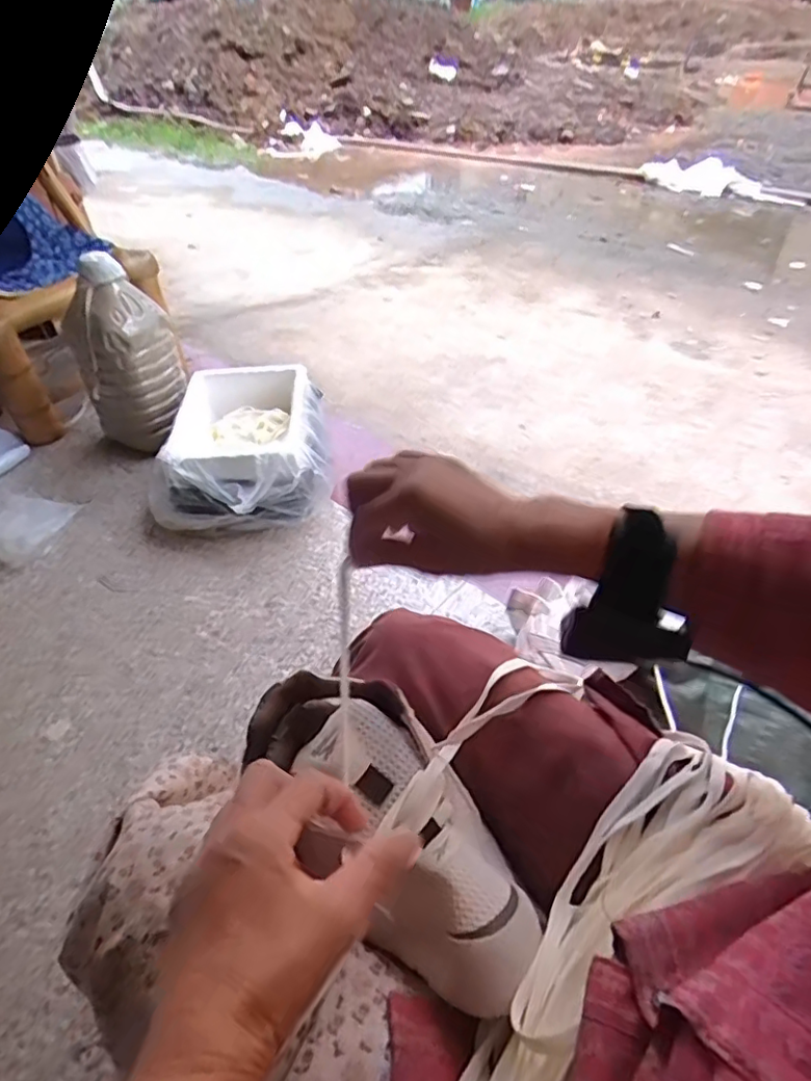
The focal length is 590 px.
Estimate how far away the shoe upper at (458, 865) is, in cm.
35.5
